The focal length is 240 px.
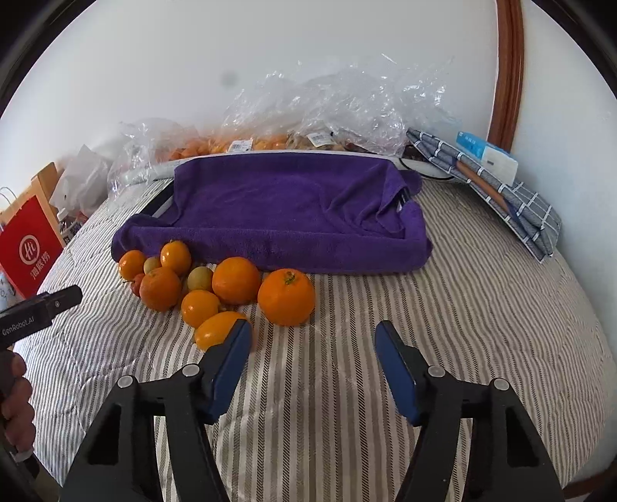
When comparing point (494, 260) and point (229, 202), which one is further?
point (229, 202)

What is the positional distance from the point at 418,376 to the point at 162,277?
0.199 m

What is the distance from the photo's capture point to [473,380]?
13.6 centimetres

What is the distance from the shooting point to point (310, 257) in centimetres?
20.7

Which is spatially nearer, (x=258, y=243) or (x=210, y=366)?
(x=210, y=366)

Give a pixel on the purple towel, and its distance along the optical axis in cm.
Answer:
(285, 208), 28.4 cm

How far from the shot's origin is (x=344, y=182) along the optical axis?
318mm

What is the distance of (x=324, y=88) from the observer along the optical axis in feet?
1.280

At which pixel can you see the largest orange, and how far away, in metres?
[285,297], 0.164 metres

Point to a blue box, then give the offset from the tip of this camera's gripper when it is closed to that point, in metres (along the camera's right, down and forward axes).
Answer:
(485, 155), offset (0.306, -0.227, 0.179)

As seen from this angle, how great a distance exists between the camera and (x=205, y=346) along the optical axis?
143mm

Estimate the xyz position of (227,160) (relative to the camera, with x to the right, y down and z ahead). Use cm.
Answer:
(-14.2, -16.8, 35.1)

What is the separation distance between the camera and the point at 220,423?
121mm

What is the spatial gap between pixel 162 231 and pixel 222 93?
403 millimetres

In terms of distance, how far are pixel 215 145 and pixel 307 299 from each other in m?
0.436

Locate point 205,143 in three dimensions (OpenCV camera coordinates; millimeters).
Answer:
(-241, -266, 445)

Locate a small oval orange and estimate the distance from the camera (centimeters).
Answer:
[217, 329], 14.6 centimeters

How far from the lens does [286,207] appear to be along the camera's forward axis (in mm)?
286

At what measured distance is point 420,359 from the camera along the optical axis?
0.080m

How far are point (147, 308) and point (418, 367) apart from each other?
22.6cm

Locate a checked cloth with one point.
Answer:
(513, 208)

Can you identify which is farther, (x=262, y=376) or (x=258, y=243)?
(x=258, y=243)
